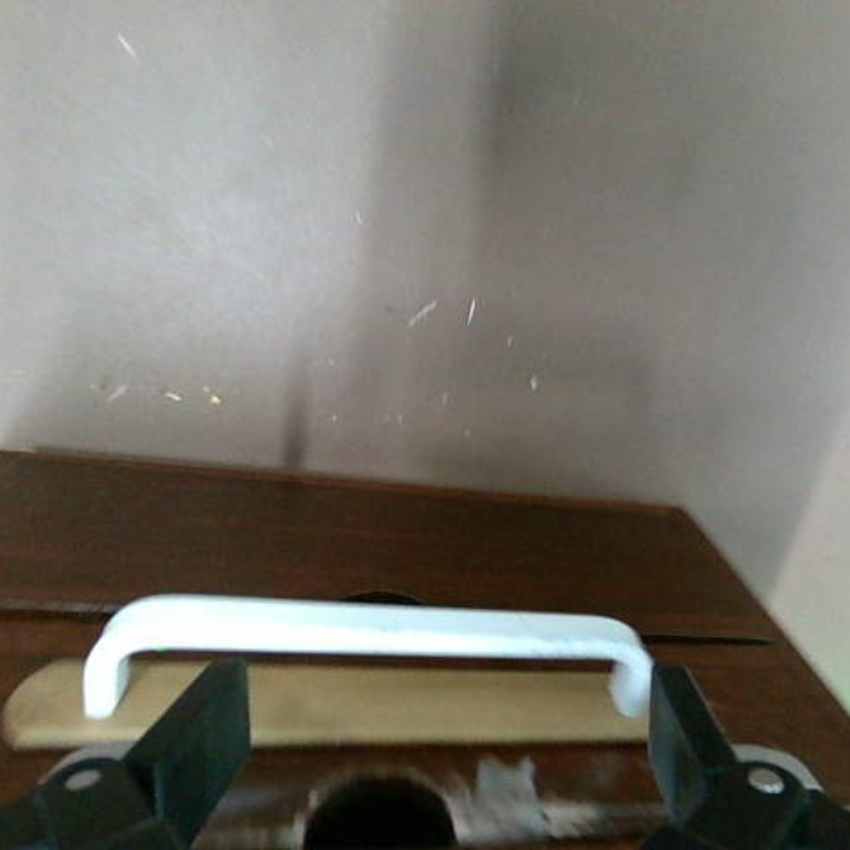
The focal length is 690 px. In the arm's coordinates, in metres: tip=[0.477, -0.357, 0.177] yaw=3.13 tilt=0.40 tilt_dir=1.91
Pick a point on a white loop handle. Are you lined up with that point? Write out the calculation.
White loop handle: pixel (154, 624)
Where the gripper would land: (412, 400)
Offset right in the picture ≈ -0.076 m
Offset up in the picture ≈ 0.002 m
Picture right, in the arm's axes = (cos(yaw), sin(yaw)) = (cos(3.13), sin(3.13)) = (-1.000, 0.012)
Picture up, in the arm's axes = (-sin(yaw), cos(yaw)) = (-0.012, -1.000)
Move = offset right × picture right + offset up × picture up = -0.076 × (-1.000, 0.012) + 0.002 × (-0.012, -1.000) = (0.076, -0.003) m
New position = tip + move = (0.477, -0.357) + (0.076, -0.003) = (0.553, -0.360) m
Length of the move = √(0.076² + (-0.003)²) = 0.076 m
Lined up (within 0.02 m)? 0.076 ≥ 0.02, so no
